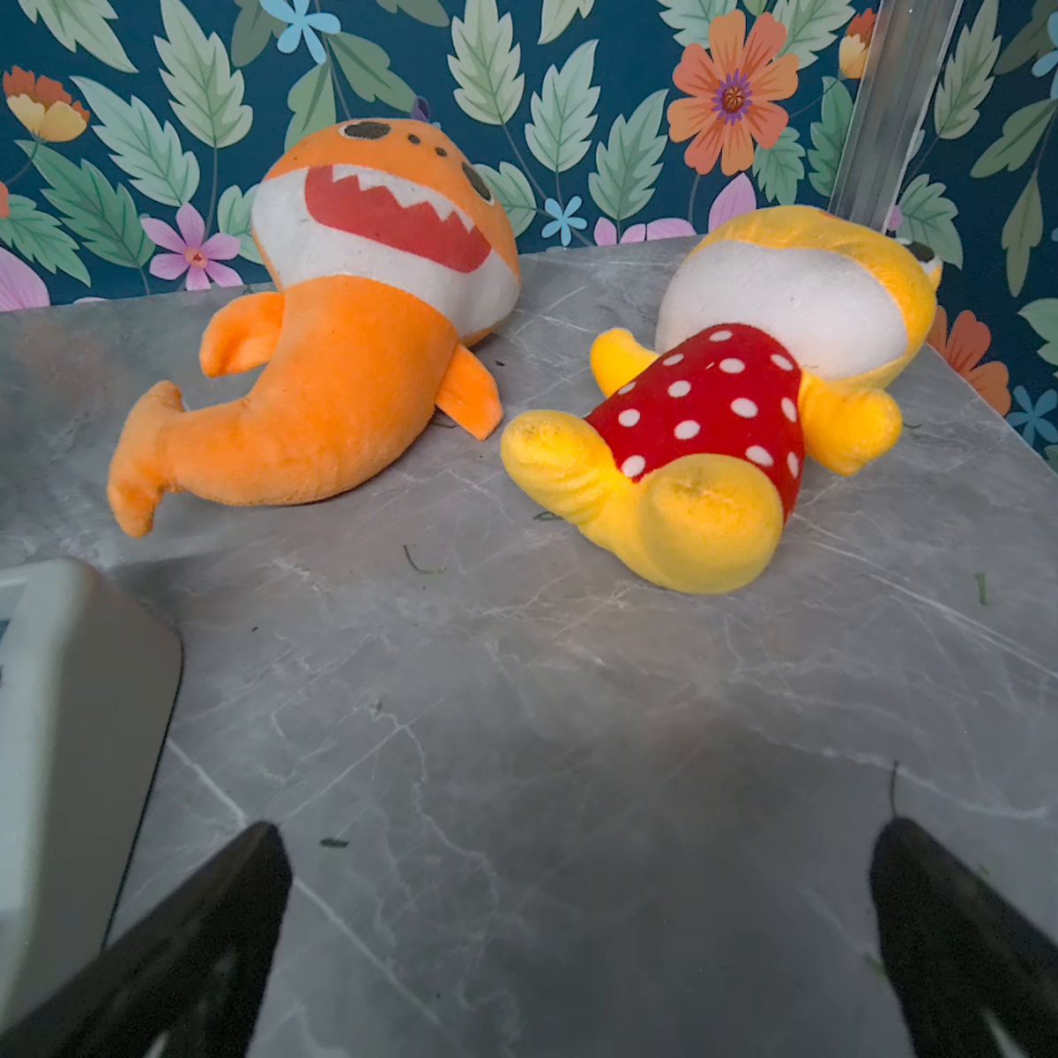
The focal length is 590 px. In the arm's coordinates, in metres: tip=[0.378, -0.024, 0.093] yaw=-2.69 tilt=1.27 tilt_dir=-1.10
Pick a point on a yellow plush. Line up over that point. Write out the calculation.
Yellow plush: at (718, 438)
Going straight down, the gripper lands at: (575, 969)
Offset right in the picture ≈ 0.047 m
Offset up in the picture ≈ 0.118 m
Picture right, in the arm's axes = (cos(yaw), sin(yaw)) = (cos(-2.69), sin(-2.69)) = (-0.900, -0.436)
Picture up, in the arm's axes = (-sin(yaw), cos(yaw)) = (0.436, -0.900)
Move = offset right · picture right + offset up · picture up = 0.047 · (-0.900, -0.436) + 0.118 · (0.436, -0.900) = (0.009, -0.127) m
New position = tip + move = (0.378, -0.024) + (0.009, -0.127) = (0.387, -0.151) m
Length of the move = √(0.009² + (-0.127)²) = 0.127 m
Lined up before the move (within 0.02 m)? 0.127 ≥ 0.02, so no
